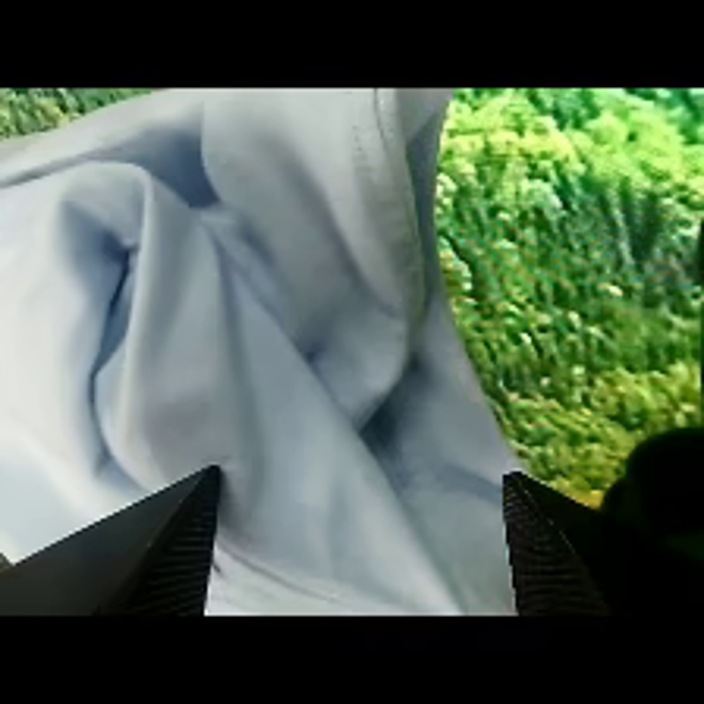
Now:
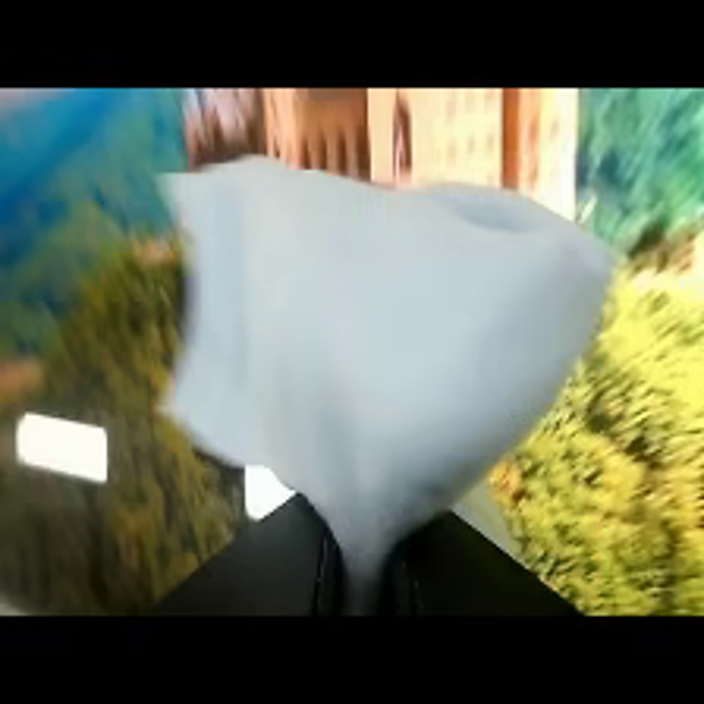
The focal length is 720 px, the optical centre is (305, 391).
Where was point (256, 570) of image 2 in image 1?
on the gripper
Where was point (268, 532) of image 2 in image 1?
on the gripper
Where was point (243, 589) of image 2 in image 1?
on the gripper
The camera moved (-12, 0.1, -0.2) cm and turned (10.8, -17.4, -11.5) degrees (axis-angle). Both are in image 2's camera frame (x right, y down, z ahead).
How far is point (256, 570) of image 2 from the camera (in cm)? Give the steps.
In image 1: it moves with the camera, so can't triangulate
Estimated depth ≈ 11.0 cm
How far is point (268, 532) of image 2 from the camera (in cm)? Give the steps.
In image 1: it moves with the camera, so can't triangulate
Estimated depth ≈ 12.7 cm
